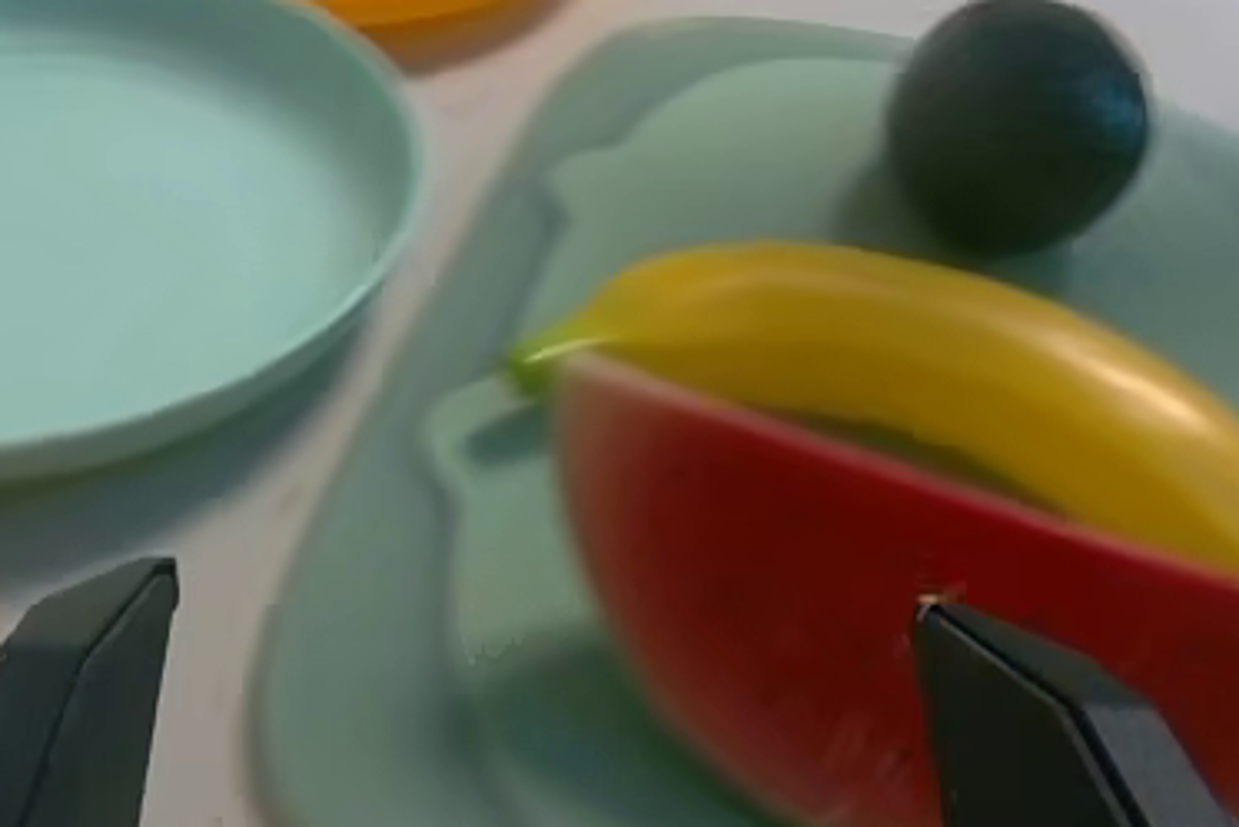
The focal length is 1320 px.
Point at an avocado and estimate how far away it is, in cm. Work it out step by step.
Position in the image: (1021, 104)
Opposite edges: (927, 35), (1103, 211)
Apparent size = sqrt((1103 - 927)^2 + (211 - 35)^2) = 249 px
Real size: about 5.8 cm
Depth = focal length * real size / apparent size = 1320 * 5.8 / 249 = 30.7 cm
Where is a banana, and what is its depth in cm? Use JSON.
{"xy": [935, 353], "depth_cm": 24.5}
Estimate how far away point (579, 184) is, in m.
0.315
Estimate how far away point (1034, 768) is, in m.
0.102
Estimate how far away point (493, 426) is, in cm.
25.2
